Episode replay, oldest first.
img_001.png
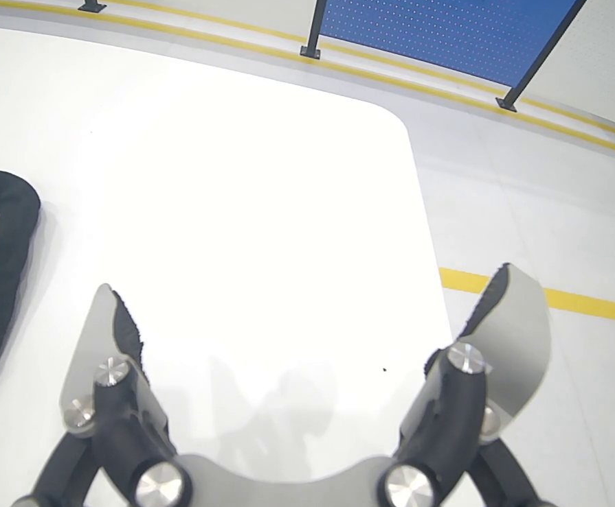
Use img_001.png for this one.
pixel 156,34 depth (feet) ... 6.7
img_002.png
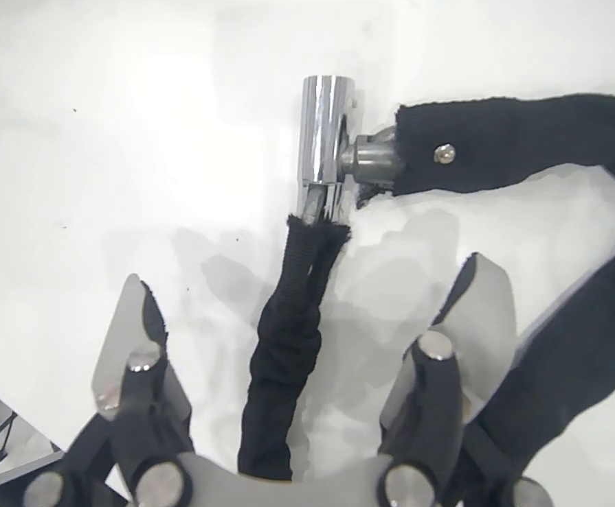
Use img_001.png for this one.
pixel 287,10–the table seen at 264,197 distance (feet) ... 7.7
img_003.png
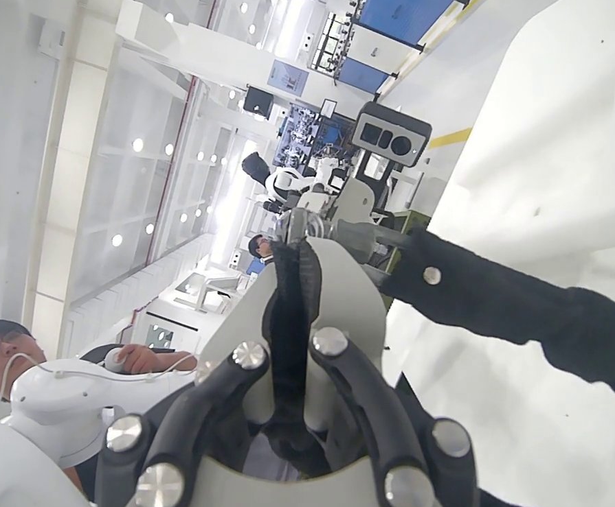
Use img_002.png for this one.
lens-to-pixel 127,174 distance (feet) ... 0.5
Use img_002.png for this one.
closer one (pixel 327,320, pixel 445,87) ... pixel 445,87
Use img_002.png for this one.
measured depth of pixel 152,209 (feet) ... 0.5
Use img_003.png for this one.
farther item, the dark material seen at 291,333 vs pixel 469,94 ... pixel 469,94
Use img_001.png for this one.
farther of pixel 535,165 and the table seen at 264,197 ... pixel 535,165
